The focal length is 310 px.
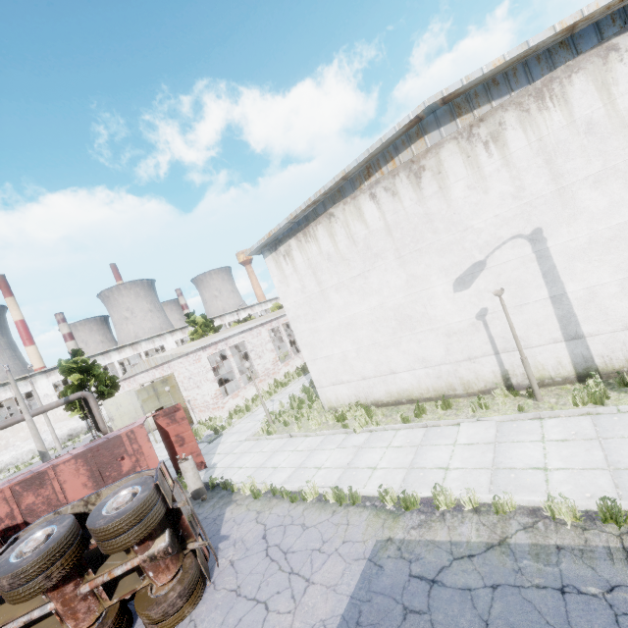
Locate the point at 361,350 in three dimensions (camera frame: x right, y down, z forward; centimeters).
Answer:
(190, 147, 1252)

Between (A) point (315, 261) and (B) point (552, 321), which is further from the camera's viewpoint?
(A) point (315, 261)

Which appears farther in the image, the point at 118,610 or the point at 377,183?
the point at 377,183

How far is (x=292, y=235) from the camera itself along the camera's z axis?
12953 millimetres

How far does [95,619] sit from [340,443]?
7257mm

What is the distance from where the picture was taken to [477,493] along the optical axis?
6.51 m

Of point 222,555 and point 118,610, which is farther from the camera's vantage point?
point 222,555

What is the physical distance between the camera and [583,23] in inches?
277

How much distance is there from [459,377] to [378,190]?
691cm

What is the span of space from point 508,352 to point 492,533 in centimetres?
574

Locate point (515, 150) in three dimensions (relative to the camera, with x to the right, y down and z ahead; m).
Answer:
(5.42, -4.39, 8.44)

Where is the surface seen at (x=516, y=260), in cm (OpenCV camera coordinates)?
(582, -154, 902)

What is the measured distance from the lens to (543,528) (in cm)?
524

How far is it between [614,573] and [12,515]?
15.2 m

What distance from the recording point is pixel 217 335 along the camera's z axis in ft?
88.2

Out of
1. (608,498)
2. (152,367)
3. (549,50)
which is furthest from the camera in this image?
(152,367)

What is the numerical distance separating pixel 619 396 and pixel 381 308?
22.1ft

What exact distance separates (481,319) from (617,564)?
6.55 m

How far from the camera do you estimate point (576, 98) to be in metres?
7.59

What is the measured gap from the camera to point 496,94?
27.5ft

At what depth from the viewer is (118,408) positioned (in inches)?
987

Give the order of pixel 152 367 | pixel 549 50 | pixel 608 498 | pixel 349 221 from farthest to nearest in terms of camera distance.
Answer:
pixel 152 367 > pixel 349 221 > pixel 549 50 > pixel 608 498

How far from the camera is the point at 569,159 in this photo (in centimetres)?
791
